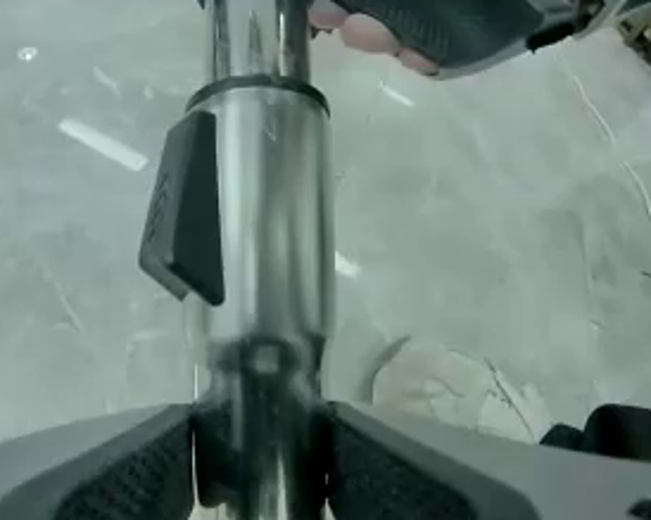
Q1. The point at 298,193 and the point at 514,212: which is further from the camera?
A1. point at 514,212

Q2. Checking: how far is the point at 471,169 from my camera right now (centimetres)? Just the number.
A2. 50.6

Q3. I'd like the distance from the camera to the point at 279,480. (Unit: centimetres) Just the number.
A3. 9.1

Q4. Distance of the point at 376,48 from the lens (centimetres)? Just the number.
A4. 12.1

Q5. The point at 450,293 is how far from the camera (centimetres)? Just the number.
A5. 39.4

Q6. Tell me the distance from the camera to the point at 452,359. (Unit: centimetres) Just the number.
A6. 30.9

